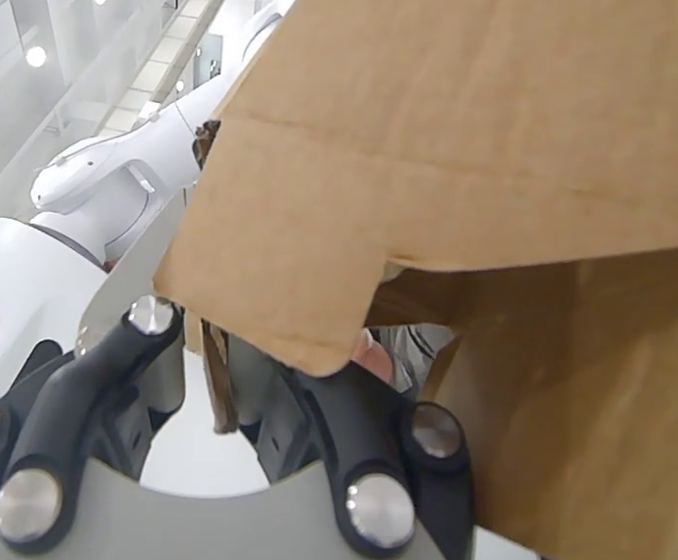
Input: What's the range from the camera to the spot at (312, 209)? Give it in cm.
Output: 7.2 cm
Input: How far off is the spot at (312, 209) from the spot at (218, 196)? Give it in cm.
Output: 1.7 cm
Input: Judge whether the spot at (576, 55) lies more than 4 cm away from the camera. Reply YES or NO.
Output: YES
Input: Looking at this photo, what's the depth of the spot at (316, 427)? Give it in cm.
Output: 7.2 cm
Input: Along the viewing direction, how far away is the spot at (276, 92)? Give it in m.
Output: 0.078 m
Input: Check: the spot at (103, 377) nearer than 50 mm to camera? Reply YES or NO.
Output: NO
